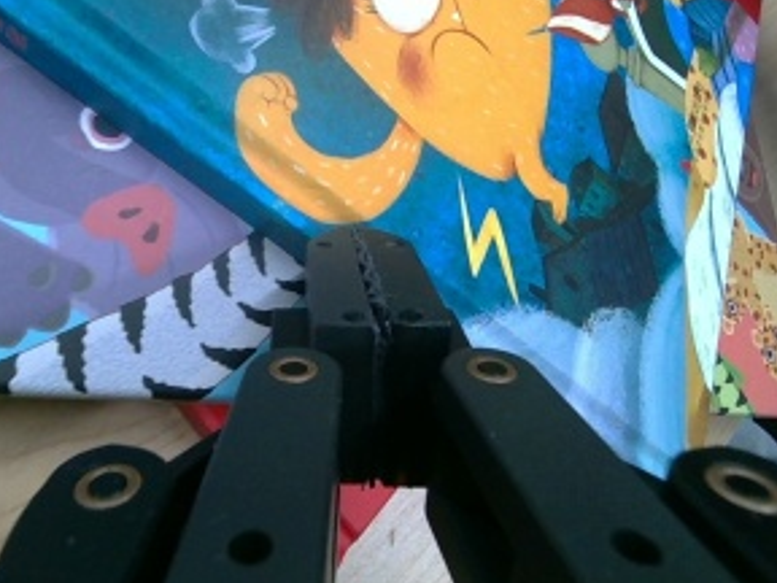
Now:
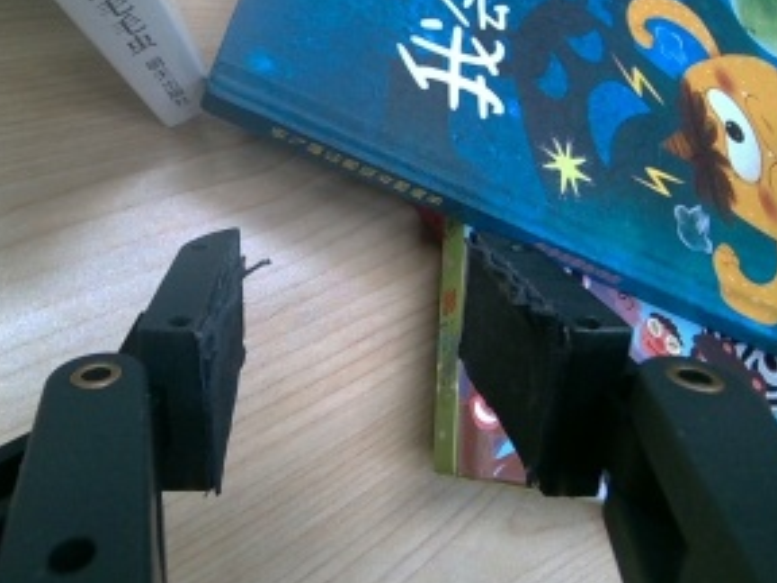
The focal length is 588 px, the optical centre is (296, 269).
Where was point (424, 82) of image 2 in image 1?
out of view
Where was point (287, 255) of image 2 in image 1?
out of view
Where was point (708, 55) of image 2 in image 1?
out of view
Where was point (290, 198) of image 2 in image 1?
out of view
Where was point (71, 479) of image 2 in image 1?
on the gripper
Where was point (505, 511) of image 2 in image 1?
out of view
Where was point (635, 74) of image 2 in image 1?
out of view
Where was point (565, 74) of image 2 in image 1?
out of view
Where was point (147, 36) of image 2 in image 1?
out of view
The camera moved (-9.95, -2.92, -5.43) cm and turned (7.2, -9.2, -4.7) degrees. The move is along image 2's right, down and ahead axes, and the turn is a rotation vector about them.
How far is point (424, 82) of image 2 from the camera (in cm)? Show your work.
In image 1: out of view, so can't triangulate
Depth by eye: about 15.8 cm
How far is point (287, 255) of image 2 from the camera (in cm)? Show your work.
In image 1: out of view, so can't triangulate
Depth by eye: about 16.1 cm
